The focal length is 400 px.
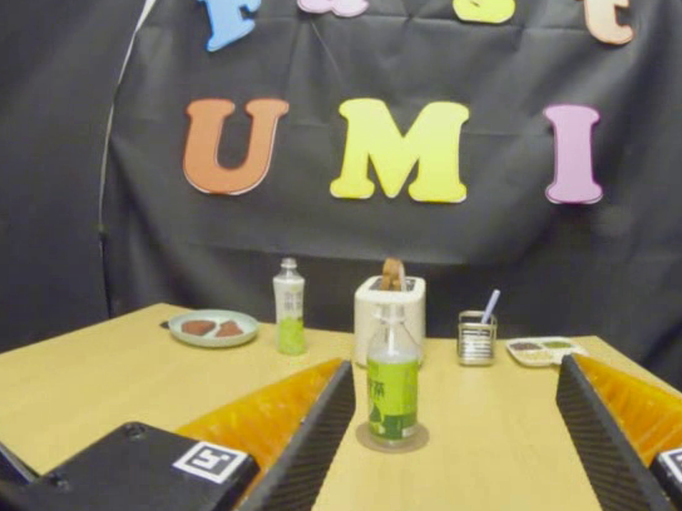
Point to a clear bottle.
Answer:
[394,382]

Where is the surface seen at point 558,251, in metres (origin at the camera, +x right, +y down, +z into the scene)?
(0.537, -0.002, 0.907)

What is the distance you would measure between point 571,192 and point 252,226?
2.710ft

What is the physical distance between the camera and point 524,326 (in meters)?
0.94

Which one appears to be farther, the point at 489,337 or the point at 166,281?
the point at 166,281

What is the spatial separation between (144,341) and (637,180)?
1284 mm

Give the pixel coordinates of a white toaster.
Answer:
[369,308]

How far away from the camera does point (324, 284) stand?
1.02m

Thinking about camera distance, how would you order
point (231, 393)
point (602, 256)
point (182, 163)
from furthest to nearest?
point (182, 163) > point (602, 256) > point (231, 393)

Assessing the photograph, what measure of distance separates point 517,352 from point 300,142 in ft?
2.53

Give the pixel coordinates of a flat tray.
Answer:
(543,351)

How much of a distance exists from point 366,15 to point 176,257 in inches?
36.98

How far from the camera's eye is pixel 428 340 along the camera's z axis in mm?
922

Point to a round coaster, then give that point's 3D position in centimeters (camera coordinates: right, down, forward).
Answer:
(411, 445), at (6.9, 28.2, 46.0)

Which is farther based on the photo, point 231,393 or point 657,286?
point 657,286

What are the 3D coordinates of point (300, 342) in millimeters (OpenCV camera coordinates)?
(-90, 201, 804)

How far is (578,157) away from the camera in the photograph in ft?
2.85

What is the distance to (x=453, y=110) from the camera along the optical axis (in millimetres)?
939

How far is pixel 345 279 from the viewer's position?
1012mm

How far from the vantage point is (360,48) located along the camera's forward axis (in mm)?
966

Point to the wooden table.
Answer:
(463, 507)

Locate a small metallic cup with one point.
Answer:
[475, 338]

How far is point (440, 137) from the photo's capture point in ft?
3.12
